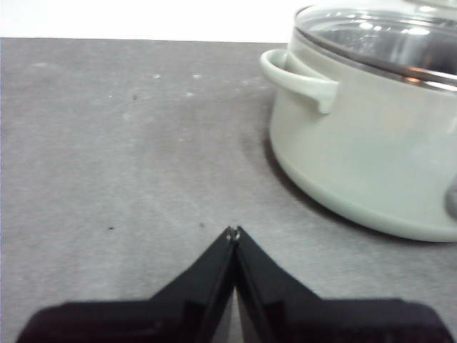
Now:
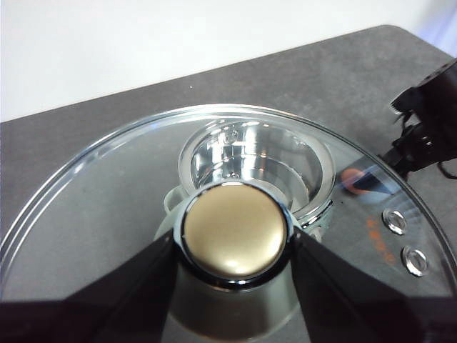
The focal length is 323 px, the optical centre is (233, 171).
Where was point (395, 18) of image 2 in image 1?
out of view
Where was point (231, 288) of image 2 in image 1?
moved
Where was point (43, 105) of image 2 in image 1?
[122, 30]
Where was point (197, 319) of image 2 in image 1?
moved
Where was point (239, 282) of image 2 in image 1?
moved
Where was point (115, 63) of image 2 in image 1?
[214, 0]
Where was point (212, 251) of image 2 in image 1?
moved
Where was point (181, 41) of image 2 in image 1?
out of view
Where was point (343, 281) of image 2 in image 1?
on the gripper
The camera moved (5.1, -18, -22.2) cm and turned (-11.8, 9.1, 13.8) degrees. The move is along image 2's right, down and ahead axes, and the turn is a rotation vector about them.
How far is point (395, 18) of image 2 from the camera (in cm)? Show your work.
Match in image 1: out of view, so can't triangulate
Depth by eye: about 106.6 cm
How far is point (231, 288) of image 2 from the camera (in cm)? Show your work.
Match in image 1: it moved, so can't triangulate
Depth by eye: about 10.2 cm
